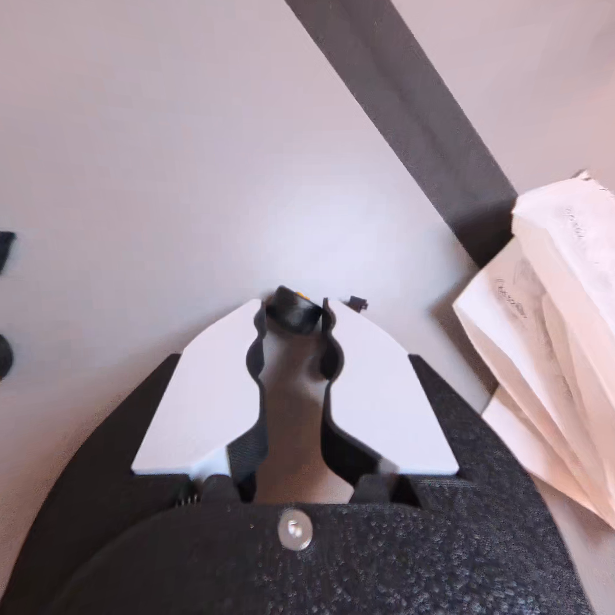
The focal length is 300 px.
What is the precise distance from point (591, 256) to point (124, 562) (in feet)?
0.650

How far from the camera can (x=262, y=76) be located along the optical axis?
147 mm

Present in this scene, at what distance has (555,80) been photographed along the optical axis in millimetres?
188

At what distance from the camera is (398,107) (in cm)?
16.5

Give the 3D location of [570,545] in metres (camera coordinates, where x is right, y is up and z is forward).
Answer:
(0.173, -0.158, 0.196)

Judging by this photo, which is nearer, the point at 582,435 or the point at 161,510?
the point at 161,510

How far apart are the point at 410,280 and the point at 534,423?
0.350ft

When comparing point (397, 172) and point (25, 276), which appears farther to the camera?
point (397, 172)

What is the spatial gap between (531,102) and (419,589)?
0.242m

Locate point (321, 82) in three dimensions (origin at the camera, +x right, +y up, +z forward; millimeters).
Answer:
(6, 111, 154)

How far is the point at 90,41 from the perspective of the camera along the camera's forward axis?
0.129m

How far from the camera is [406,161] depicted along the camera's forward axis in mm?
166

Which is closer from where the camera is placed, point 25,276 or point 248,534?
point 248,534

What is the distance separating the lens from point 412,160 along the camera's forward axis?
16.7 centimetres

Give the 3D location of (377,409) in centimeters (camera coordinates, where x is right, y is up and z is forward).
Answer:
(1.8, -2.6, 7.5)

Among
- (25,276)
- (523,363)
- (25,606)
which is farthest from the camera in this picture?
(523,363)

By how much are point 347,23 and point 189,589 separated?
0.220m

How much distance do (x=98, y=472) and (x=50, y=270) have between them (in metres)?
0.109

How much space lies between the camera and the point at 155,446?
0.209 feet

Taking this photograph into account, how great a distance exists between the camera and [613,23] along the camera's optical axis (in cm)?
19.8

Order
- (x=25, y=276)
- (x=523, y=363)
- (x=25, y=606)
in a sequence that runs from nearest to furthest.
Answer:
(x=25, y=606) < (x=25, y=276) < (x=523, y=363)

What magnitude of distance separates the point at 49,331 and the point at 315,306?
118 millimetres

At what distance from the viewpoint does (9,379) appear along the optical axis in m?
0.122
